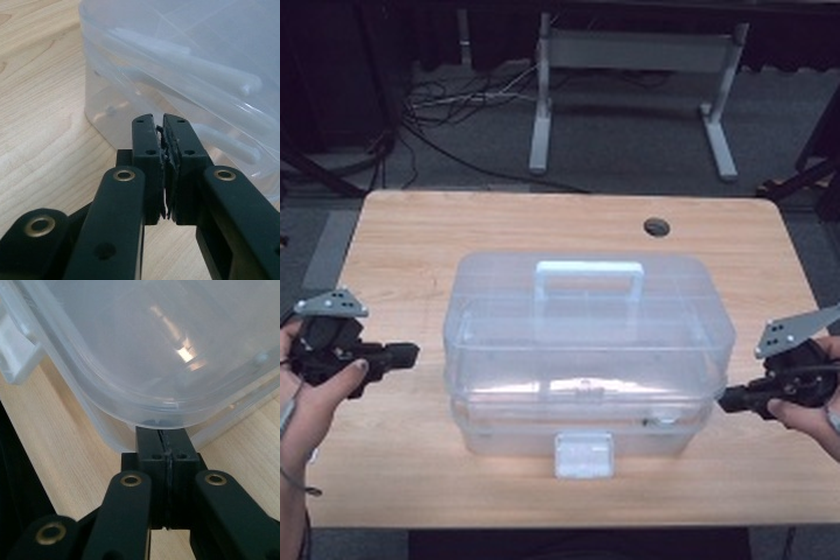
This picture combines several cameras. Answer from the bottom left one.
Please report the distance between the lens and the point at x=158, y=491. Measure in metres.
0.081 metres or so.

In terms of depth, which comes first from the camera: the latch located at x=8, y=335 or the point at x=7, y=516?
Closer: the latch located at x=8, y=335

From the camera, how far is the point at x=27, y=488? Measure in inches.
Approximately 10.3 inches.

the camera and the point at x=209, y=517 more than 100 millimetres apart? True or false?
False.

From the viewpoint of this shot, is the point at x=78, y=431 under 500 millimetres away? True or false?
True.

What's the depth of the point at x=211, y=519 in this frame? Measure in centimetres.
That's 6.1 centimetres.

